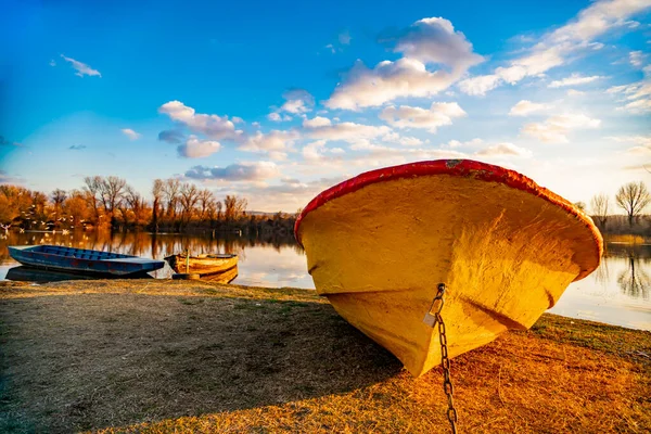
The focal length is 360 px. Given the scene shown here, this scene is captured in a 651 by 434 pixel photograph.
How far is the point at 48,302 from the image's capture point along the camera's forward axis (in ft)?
28.3

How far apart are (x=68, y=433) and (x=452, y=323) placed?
12.3 feet

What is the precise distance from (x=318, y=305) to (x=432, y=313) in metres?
6.08

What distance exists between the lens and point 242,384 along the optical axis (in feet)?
14.4

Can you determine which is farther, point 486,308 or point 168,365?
point 168,365

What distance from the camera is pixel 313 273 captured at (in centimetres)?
503

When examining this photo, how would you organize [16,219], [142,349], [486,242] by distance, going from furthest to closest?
1. [16,219]
2. [142,349]
3. [486,242]

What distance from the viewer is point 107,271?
18.2 metres

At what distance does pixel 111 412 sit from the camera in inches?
144

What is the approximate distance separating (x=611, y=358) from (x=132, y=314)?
8.84 metres

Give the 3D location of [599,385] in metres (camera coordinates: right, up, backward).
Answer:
(3.51, -2.16, -4.62)

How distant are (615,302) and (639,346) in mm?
11181

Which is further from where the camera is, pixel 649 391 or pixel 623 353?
pixel 623 353

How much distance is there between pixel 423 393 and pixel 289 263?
82.8 feet

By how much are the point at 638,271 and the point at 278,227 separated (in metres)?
61.9

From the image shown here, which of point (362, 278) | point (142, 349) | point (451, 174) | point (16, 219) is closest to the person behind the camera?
point (451, 174)

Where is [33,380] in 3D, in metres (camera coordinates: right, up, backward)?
(-3.52, -1.97, -4.35)

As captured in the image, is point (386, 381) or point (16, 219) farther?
point (16, 219)

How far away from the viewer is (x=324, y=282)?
4605 millimetres

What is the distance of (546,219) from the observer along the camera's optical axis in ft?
10.2

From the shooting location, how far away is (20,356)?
5105mm

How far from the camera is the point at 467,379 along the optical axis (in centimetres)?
472

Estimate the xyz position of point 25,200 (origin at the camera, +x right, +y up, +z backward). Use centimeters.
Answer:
(-4518, 253, -5431)
